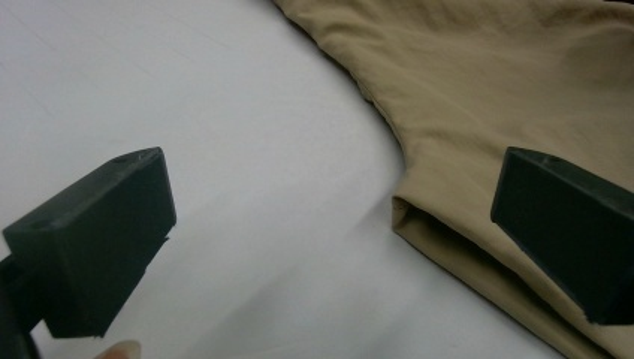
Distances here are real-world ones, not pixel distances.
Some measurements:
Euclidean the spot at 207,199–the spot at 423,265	0.101 metres
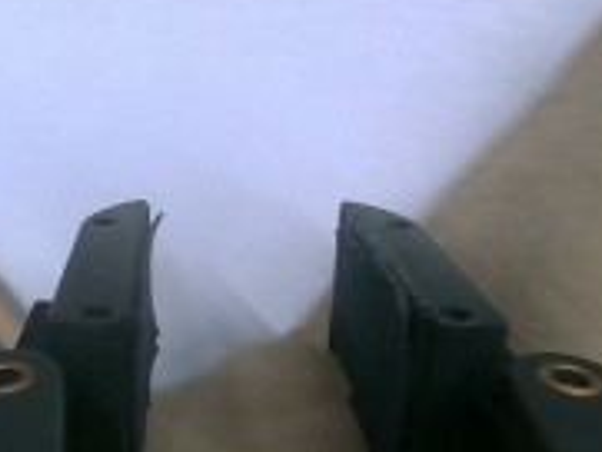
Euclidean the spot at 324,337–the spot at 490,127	0.068 metres
